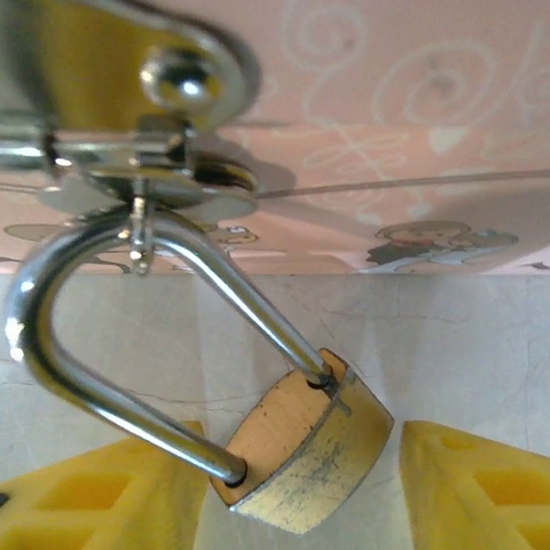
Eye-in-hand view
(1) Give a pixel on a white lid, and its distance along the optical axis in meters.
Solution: There isn't a white lid in this view.
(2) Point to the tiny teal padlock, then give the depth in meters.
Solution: I don't see a tiny teal padlock.
(3) Find the brass padlock. Give the pixel, then the depth in meters.
Solution: (x=301, y=448), 0.073 m
